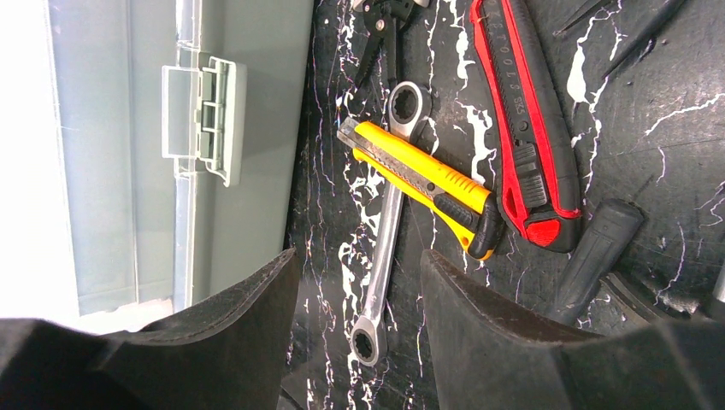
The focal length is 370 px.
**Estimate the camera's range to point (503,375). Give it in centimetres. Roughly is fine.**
About 6 centimetres

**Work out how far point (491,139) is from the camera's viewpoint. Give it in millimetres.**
About 222 millimetres

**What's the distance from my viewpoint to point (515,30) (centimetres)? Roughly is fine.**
About 19 centimetres

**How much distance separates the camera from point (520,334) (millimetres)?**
About 67 millimetres

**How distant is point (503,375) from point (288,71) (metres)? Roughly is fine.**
About 0.33 metres

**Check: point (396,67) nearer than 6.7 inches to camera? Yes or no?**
No

